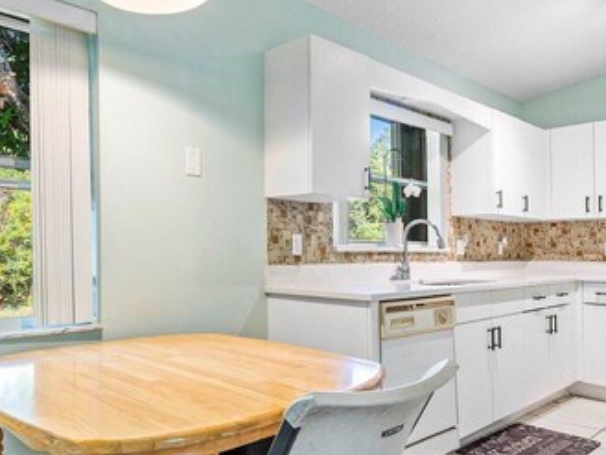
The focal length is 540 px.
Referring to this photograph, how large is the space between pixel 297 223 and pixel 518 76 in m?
2.66

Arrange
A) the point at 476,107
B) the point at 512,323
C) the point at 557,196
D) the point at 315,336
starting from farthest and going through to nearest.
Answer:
1. the point at 557,196
2. the point at 476,107
3. the point at 512,323
4. the point at 315,336

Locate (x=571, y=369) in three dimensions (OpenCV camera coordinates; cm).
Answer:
(191, 102, 406)

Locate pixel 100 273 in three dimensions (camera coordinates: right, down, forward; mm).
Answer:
(-819, 186, 2069)

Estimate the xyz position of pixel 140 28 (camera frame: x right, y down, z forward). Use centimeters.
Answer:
(-70, -85, 224)

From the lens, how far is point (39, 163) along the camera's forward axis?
1923 mm

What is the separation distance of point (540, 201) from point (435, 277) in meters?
1.34

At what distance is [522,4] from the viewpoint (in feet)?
11.3

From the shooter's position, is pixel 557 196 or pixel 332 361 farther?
pixel 557 196

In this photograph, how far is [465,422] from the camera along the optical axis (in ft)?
9.37

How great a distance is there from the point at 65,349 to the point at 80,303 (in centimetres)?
25

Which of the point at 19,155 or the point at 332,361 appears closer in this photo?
the point at 332,361

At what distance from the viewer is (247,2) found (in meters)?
2.70

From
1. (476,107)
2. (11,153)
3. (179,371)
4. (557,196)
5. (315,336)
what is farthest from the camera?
(557,196)

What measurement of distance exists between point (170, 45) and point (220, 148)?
51 cm

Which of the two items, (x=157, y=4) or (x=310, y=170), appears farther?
(x=310, y=170)

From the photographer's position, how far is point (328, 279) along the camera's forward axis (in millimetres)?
3021

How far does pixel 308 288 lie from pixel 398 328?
46 centimetres

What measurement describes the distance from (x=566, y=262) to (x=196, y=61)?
3748mm

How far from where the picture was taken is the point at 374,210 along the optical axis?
3.51 meters

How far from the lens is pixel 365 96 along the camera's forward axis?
2876 mm

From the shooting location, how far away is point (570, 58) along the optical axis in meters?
4.32

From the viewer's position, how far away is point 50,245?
1928 millimetres
